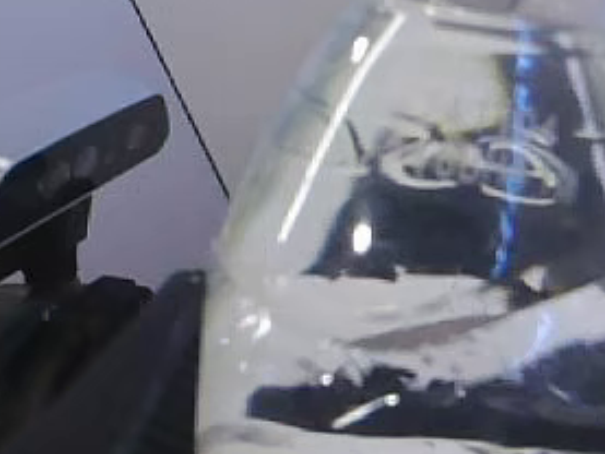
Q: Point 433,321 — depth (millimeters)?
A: 96 mm.
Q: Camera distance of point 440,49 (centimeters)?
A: Close to 9.9 cm.
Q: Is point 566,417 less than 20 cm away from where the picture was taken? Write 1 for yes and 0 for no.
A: 1
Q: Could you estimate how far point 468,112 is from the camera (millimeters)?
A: I'd say 97 mm.
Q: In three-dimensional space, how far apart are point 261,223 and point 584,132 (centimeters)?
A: My estimate is 3.2 cm.
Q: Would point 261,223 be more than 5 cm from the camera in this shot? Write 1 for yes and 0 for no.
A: 1
